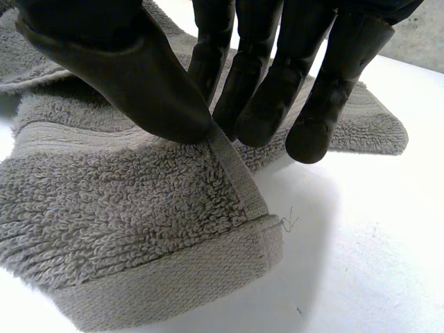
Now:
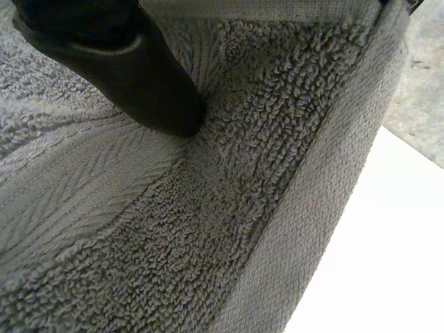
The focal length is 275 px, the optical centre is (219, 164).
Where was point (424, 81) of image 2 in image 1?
out of view
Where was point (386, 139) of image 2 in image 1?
out of view
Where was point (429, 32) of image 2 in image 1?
out of view
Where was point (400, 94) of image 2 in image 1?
out of view
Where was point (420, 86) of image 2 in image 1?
out of view
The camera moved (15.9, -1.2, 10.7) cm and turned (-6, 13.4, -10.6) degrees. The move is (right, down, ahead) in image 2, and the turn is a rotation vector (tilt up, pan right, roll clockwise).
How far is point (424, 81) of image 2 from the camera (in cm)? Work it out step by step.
Same point in image 1: out of view, so can't triangulate
Depth by eye: about 44.1 cm
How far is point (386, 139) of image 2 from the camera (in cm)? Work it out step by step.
Same point in image 1: out of view, so can't triangulate
Depth by eye: about 45.2 cm
